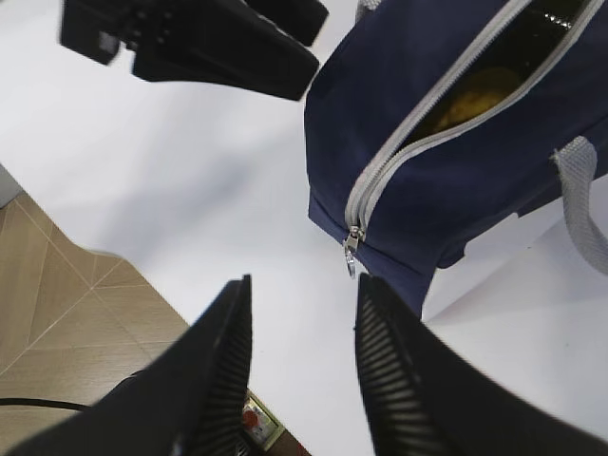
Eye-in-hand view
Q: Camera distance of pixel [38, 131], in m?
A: 0.509 m.
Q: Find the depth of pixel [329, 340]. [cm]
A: 39.4 cm.
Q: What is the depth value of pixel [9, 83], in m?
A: 0.542 m.
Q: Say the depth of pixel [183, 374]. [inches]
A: 3.0 in.
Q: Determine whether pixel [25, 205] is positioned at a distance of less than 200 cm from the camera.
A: Yes.
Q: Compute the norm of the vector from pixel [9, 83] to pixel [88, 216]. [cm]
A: 21.5 cm.
